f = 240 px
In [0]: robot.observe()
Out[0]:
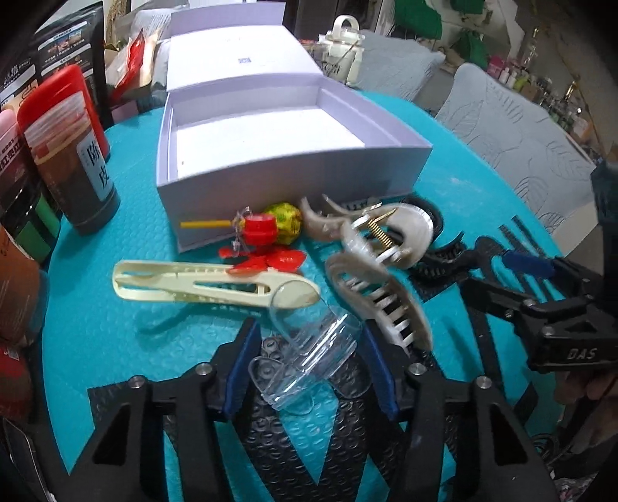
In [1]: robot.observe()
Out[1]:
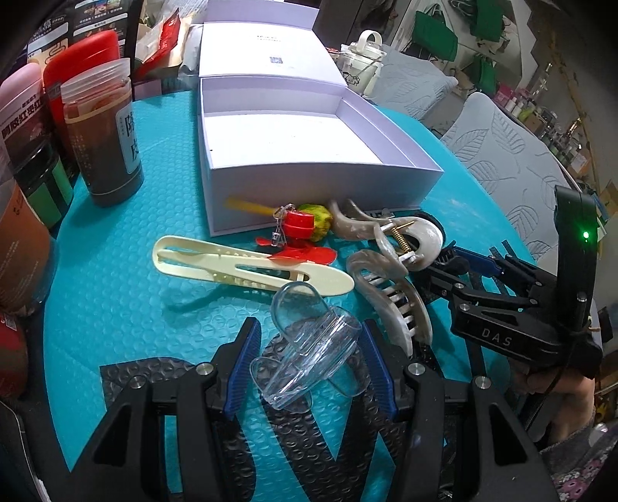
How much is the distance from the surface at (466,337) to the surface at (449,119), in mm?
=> 2265 millimetres
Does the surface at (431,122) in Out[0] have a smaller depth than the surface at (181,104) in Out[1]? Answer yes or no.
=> No
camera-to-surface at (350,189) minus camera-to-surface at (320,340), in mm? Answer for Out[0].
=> 70 millimetres
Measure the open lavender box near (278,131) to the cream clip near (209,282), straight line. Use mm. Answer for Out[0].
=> 211 millimetres
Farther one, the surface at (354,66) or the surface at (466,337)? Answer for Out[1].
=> The surface at (354,66)
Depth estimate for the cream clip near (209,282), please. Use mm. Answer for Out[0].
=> 119 millimetres
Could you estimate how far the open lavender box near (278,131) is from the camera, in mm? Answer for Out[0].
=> 250 millimetres
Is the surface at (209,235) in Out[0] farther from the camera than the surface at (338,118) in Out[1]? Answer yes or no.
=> No
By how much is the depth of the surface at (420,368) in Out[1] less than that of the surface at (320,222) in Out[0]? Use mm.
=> 63 millimetres
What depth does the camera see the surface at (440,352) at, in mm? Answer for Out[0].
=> 131 millimetres
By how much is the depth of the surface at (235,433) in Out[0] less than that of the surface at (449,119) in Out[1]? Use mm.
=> 1458 millimetres
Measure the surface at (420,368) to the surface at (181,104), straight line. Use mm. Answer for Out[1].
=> 390 millimetres
